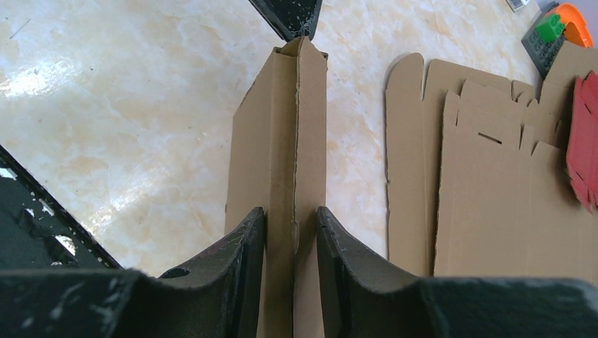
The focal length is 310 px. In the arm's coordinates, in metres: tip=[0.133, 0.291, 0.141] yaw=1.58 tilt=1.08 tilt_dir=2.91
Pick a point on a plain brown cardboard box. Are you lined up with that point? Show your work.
Plain brown cardboard box: pixel (277, 176)
Spot straight below the gripper: (291, 213)
Offset right in the image ≈ -0.011 m
Offset up in the image ≈ 0.016 m
Image right, in the arm's axes = (cos(yaw), sin(yaw)) = (cos(1.58), sin(1.58)) = (-0.009, 1.000)
Image up, in the arm's axes = (-sin(yaw), cos(yaw)) = (-1.000, -0.009)
Move = offset right × image right + offset up × image up = -0.011 × (-0.009, 1.000) + 0.016 × (-1.000, -0.009) = (-0.016, -0.011) m
Target = tip + move = (0.133, 0.291) + (-0.016, -0.011) = (0.117, 0.280) m
Length of the move = √((-0.016)² + (-0.011)²) = 0.019 m
Lined up (within 0.02 m)? 0.019 < 0.02, so yes
